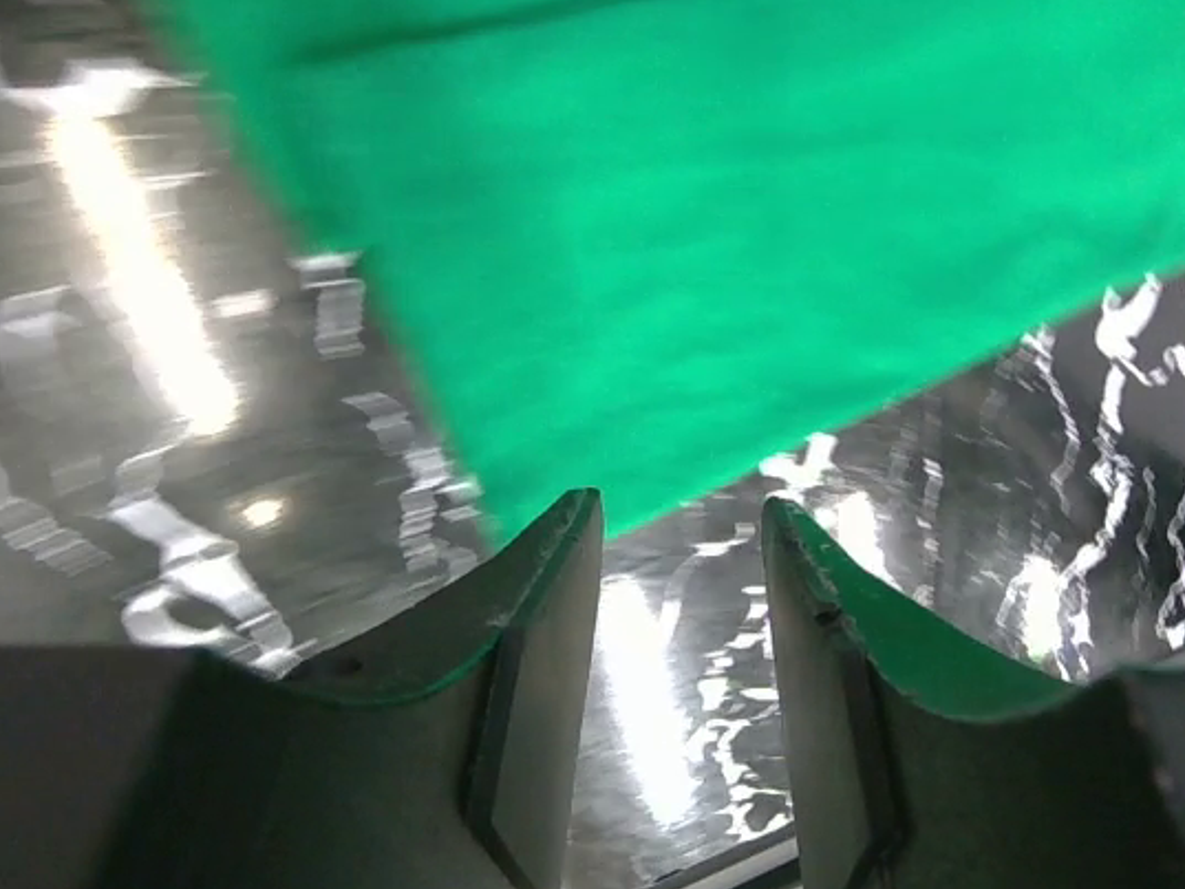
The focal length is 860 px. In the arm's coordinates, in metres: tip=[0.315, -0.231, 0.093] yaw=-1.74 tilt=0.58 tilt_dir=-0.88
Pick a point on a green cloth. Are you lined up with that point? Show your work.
Green cloth: pixel (700, 155)
Going straight down, the gripper lands at: (560, 355)
Offset right in the image ~ 0.035 m
Offset up in the image ~ 0.048 m
Image right, in the arm's axes = (cos(yaw), sin(yaw)) = (cos(-1.74), sin(-1.74)) = (-0.168, -0.986)
Image up, in the arm's axes = (-sin(yaw), cos(yaw)) = (0.986, -0.168)
Move = offset right * image right + offset up * image up = 0.035 * (-0.168, -0.986) + 0.048 * (0.986, -0.168) = (0.041, -0.043) m
New position = tip + move = (0.315, -0.231) + (0.041, -0.043) = (0.356, -0.274) m
Distance to move = sqrt(0.041**2 + (-0.043)**2) = 0.059 m
Lined up (within 0.02 m)? 0.059 >= 0.02, so no
